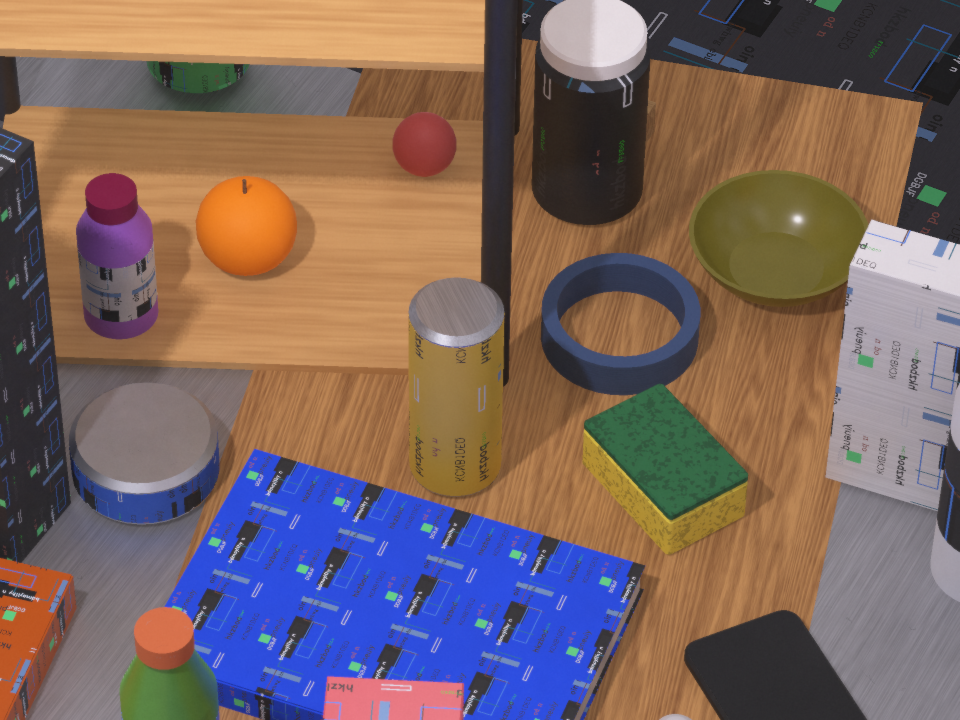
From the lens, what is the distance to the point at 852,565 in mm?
2182

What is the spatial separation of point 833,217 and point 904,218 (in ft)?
3.721

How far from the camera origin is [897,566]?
7.160 ft

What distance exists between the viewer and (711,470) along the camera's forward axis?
2180 millimetres

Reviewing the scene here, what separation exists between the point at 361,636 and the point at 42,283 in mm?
261

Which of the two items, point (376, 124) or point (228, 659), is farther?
point (376, 124)

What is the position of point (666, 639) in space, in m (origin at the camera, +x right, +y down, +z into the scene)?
(0.104, 0.155, 2.144)

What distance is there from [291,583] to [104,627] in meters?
0.107

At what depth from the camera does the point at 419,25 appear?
2.115 m

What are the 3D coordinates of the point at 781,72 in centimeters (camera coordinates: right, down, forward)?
(28.1, -26.8, 359.7)

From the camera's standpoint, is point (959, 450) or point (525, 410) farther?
point (525, 410)

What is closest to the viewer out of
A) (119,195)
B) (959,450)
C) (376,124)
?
(959,450)

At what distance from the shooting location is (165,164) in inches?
94.08

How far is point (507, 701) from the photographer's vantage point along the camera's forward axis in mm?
2086

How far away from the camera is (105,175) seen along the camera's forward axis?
88.09 inches

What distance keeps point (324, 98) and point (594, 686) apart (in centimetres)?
49.9

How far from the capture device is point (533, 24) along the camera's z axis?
3.639 metres
